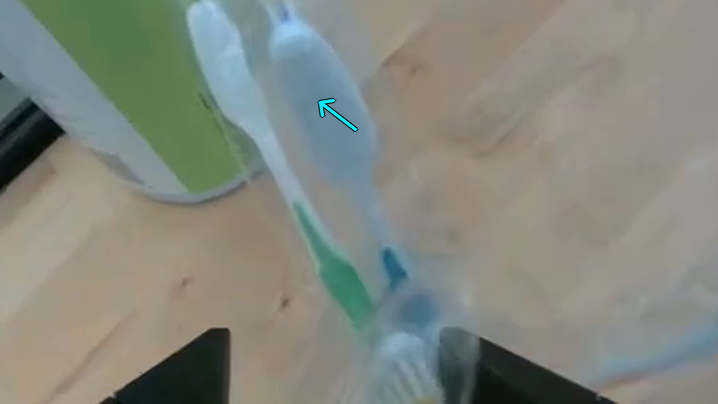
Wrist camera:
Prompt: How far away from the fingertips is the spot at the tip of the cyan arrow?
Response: About 1.9 inches

